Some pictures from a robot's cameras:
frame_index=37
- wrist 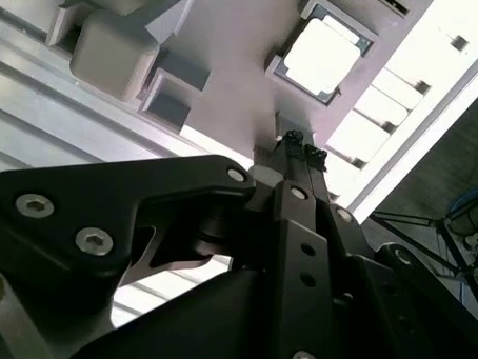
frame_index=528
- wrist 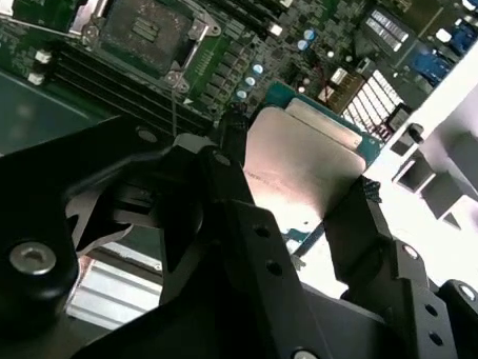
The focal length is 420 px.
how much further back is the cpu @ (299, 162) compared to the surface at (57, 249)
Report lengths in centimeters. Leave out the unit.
7.4
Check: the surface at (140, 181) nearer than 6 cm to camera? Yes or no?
no
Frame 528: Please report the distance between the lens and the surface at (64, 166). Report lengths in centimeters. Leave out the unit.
8.6
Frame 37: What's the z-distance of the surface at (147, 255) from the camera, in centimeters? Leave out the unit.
10.2
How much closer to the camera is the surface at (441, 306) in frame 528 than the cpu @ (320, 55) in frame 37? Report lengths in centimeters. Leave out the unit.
19.9
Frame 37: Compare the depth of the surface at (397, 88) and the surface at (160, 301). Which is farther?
surface at (160, 301)
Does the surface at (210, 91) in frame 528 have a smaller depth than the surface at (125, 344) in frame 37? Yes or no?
no
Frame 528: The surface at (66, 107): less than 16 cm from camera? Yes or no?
no
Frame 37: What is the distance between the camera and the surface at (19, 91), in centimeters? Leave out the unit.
34.5
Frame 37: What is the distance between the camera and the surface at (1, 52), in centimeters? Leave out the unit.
33.0
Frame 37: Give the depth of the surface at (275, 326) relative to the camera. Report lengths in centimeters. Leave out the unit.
6.8
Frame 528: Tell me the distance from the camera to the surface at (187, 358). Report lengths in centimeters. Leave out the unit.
6.4
